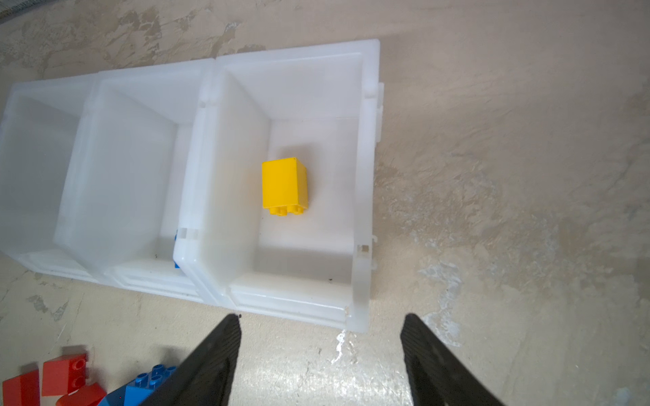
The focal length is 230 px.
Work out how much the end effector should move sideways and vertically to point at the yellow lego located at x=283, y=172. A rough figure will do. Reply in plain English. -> 30 millimetres to the left and 20 millimetres up to line up with the yellow lego located at x=283, y=172.
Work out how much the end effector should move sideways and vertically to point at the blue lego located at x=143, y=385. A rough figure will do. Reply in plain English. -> 160 millimetres to the left and 147 millimetres down to line up with the blue lego located at x=143, y=385.
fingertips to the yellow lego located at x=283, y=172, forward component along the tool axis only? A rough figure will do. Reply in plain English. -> 121 millimetres more.
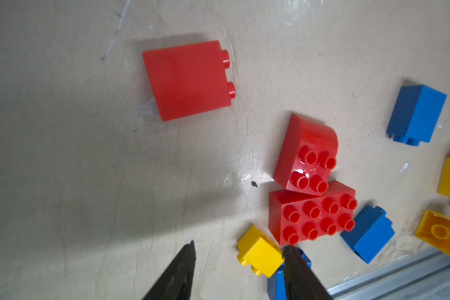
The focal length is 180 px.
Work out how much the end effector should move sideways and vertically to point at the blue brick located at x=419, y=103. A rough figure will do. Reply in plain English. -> 144 millimetres to the right and 58 millimetres up to line up with the blue brick located at x=419, y=103.
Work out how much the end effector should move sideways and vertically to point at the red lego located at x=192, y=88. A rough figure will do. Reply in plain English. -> 24 millimetres to the left and 74 millimetres up to line up with the red lego located at x=192, y=88.
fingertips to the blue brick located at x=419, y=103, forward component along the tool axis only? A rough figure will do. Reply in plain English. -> 80 millimetres more.
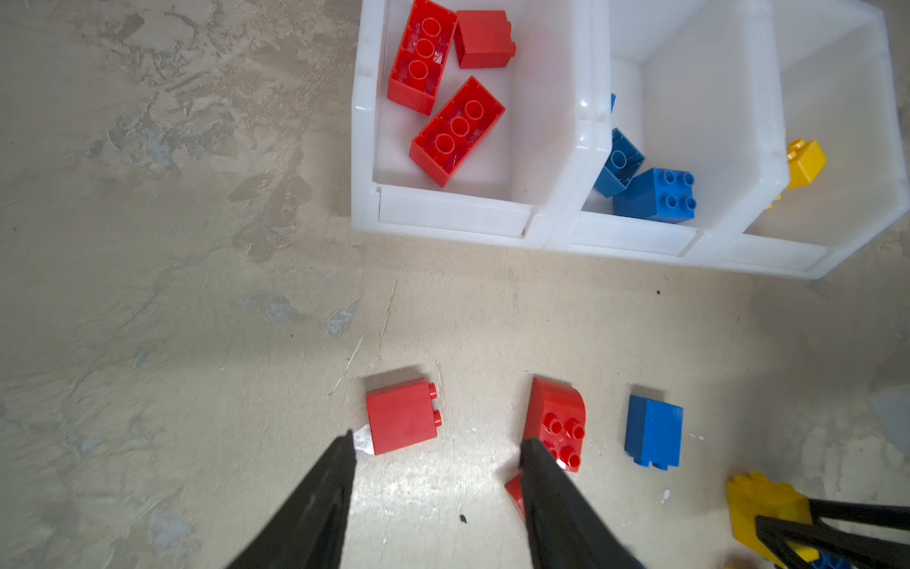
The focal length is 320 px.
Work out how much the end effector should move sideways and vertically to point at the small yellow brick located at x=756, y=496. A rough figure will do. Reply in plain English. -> 229 millimetres to the right and 147 millimetres down to line up with the small yellow brick located at x=756, y=496.
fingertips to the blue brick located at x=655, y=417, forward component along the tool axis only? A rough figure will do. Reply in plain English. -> 95 millimetres more.
